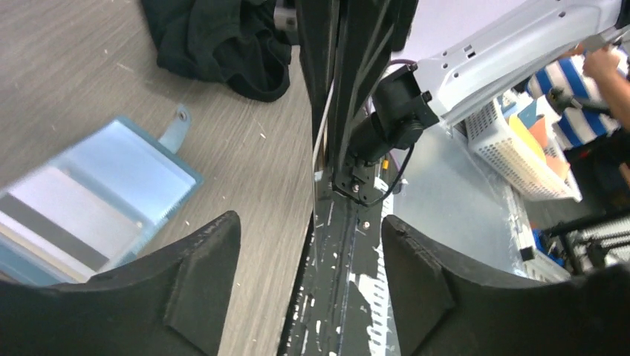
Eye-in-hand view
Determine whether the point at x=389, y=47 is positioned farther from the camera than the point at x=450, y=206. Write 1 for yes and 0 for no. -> 0
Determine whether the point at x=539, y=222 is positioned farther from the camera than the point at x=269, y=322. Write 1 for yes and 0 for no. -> 1
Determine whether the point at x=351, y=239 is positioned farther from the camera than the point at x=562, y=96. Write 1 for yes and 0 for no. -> 0
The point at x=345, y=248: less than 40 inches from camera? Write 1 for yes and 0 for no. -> 1
